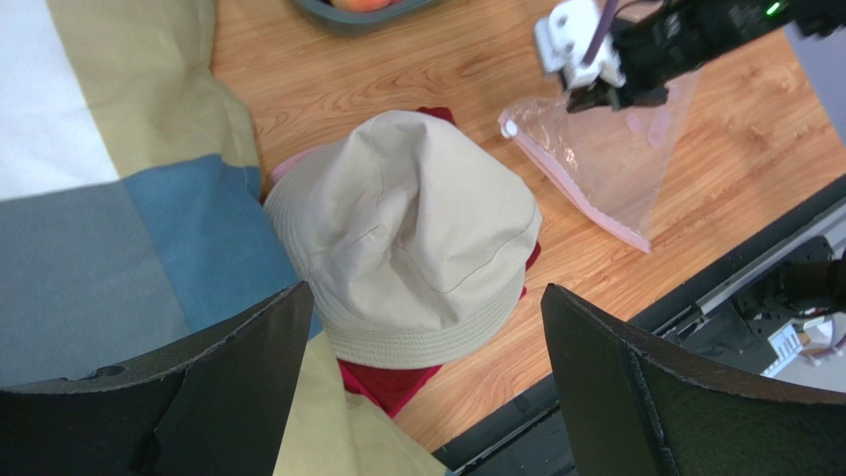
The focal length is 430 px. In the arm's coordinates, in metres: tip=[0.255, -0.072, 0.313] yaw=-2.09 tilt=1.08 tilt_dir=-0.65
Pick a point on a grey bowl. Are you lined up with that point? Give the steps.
Grey bowl: pixel (347, 24)
Going straight down, the gripper lands at: (368, 313)
Gap right in the image: about -0.028 m
Gap up in the image: about 0.277 m
Image right, in the arm's axes = (cos(yaw), sin(yaw)) = (cos(-2.09), sin(-2.09)) = (-0.496, -0.868)
Image up, in the arm's axes = (-sin(yaw), cos(yaw)) = (0.868, -0.496)
Move = gap right * image right + gap up * image up = -0.028 * (-0.496, -0.868) + 0.277 * (0.868, -0.496) = (0.254, -0.113) m
Target = tip + move = (0.255, -0.072) + (0.254, -0.113) = (0.509, -0.185) m
Length of the move = sqrt(0.254^2 + (-0.113)^2) = 0.278 m
Lined up (within 0.02 m)? 0.278 >= 0.02, so no
